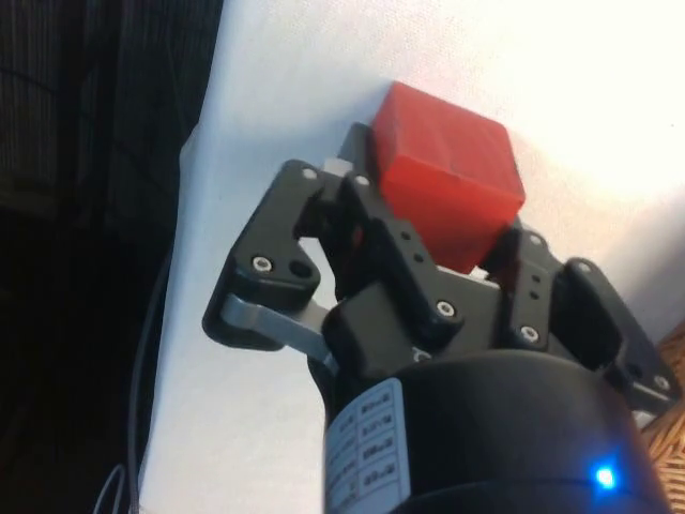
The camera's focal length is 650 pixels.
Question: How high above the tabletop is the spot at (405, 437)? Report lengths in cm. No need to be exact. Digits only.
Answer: 17

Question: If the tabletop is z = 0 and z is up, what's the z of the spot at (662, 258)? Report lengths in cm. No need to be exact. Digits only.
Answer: 0

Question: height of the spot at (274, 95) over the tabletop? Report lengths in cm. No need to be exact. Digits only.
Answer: 0

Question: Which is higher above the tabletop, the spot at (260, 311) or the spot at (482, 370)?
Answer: spot at (482, 370)

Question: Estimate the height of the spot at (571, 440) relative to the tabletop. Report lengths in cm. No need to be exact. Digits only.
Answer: 17

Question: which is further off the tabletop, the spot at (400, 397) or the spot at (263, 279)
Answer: spot at (400, 397)

